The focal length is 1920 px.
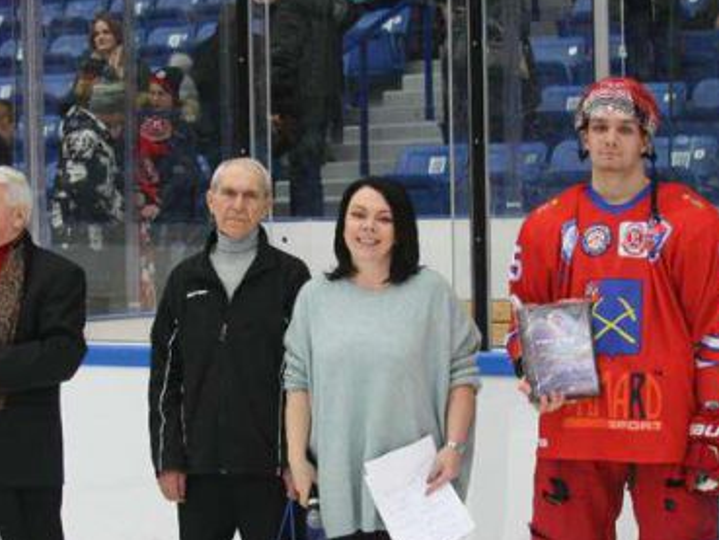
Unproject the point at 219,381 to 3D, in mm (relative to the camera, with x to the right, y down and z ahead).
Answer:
(-310, 245, 4246)

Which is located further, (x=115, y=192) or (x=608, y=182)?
(x=115, y=192)

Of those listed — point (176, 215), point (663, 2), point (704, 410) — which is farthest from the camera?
point (176, 215)

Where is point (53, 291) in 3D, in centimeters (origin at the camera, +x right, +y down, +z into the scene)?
(-70, 5, 442)

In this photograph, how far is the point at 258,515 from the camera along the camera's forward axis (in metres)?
4.26

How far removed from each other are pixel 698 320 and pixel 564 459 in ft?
1.37

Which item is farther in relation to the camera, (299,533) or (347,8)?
(347,8)

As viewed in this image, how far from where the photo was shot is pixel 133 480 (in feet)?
19.4

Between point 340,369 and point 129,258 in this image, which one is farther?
point 129,258

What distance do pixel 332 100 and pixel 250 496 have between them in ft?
5.45

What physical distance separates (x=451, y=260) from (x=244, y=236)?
1239mm

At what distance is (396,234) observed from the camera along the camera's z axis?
13.5 feet

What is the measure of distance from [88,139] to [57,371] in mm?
2057

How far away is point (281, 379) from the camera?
4284 millimetres

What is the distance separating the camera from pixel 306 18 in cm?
568

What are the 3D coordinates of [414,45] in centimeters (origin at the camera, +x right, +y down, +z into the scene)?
(15, -63, 542)

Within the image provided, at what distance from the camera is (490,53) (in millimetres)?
5330

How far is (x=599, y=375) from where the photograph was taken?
3976 millimetres

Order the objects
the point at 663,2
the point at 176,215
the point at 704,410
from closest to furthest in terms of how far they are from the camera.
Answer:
the point at 704,410
the point at 663,2
the point at 176,215

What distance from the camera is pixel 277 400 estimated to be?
14.0 ft

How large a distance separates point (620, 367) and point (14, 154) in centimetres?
303

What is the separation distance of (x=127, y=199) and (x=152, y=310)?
37cm

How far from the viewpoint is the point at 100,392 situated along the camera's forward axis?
600 cm
